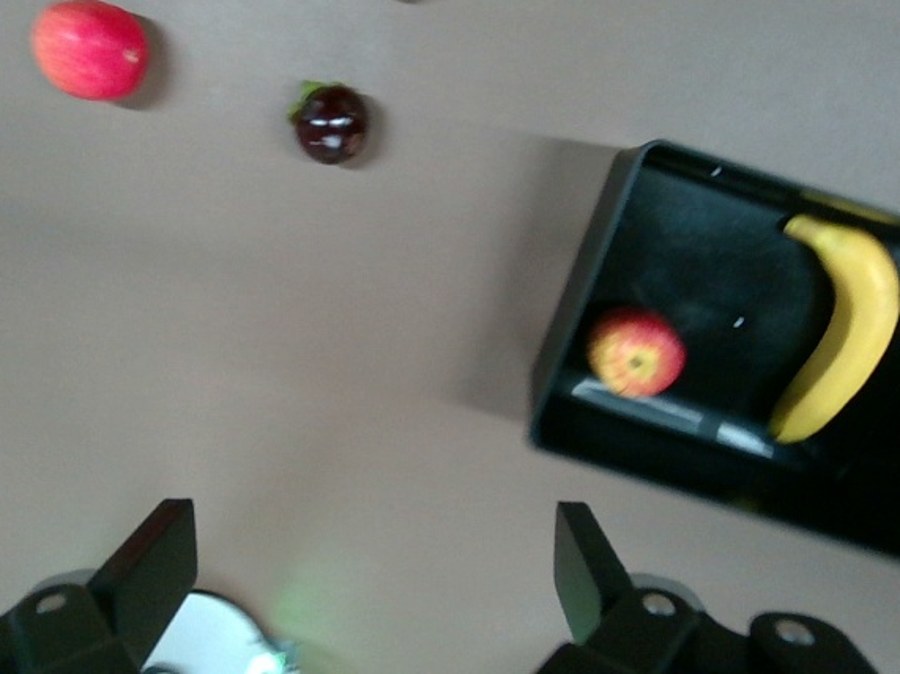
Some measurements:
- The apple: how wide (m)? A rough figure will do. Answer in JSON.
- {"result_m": 0.07}
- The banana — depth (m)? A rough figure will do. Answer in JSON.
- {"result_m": 0.48}
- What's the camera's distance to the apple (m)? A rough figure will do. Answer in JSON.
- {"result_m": 0.47}
